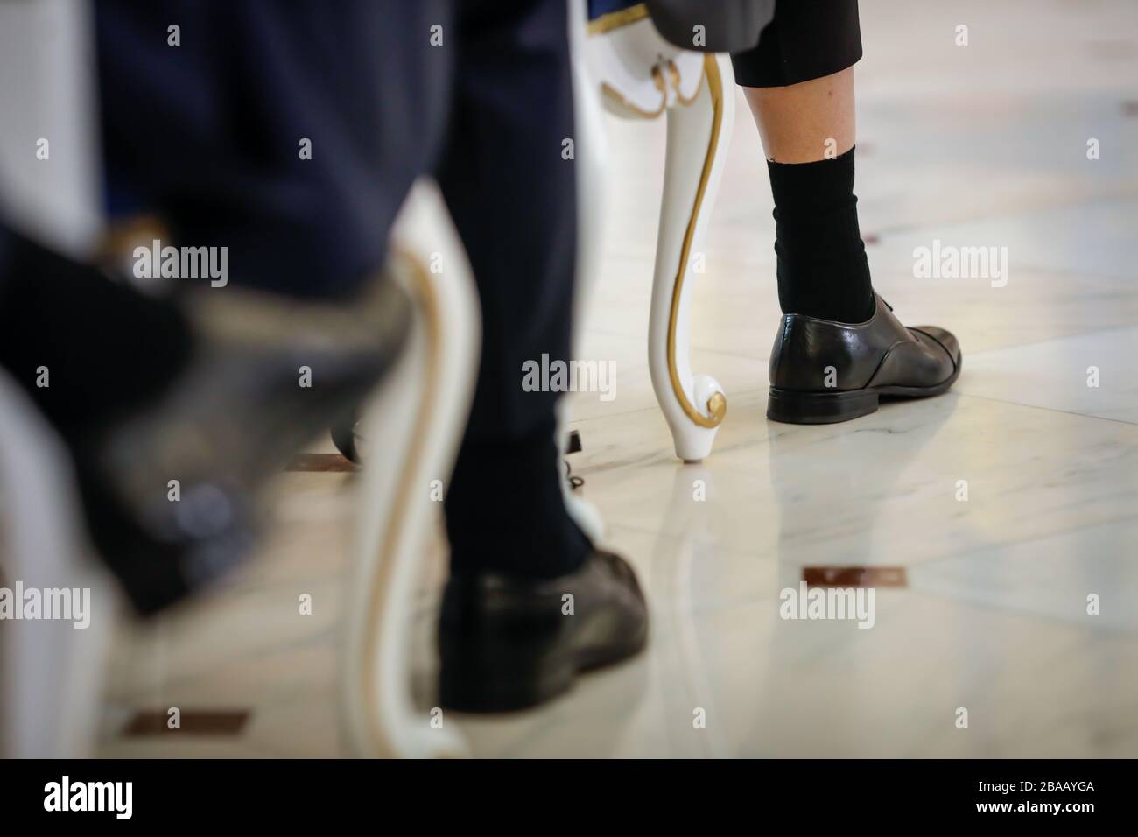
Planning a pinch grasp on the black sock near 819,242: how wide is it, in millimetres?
It's about 99 mm across.
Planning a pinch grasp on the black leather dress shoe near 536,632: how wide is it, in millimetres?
It's about 100 mm across.
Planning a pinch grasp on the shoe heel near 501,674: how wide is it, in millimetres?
It's about 57 mm across.
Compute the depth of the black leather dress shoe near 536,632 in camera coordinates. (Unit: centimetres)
I'd estimate 180.4 cm.
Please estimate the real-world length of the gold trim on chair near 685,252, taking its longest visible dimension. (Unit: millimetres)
around 390 mm
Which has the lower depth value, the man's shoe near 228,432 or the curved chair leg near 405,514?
Pretty sure it's the man's shoe.
